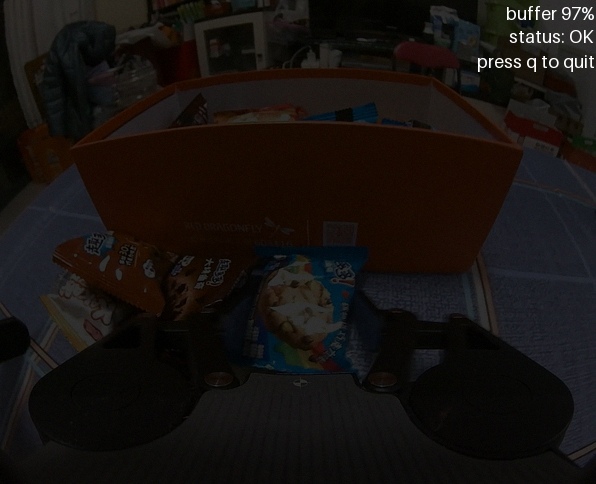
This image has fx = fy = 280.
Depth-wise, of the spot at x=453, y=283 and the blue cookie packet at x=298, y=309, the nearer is the blue cookie packet at x=298, y=309.
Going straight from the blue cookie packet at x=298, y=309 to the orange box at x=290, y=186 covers 0.06 m.
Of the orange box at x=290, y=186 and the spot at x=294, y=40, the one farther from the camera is the spot at x=294, y=40.
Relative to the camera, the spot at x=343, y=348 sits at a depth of 0.12 m.
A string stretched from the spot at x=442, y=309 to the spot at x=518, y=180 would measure 0.25 m.
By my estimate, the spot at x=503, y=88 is 0.98 m from the camera.
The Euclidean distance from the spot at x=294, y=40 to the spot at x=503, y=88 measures 1.17 m.
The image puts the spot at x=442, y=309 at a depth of 0.16 m.
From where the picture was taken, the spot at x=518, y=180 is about 0.28 m away.
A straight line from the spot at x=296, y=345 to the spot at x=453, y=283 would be 0.13 m long.
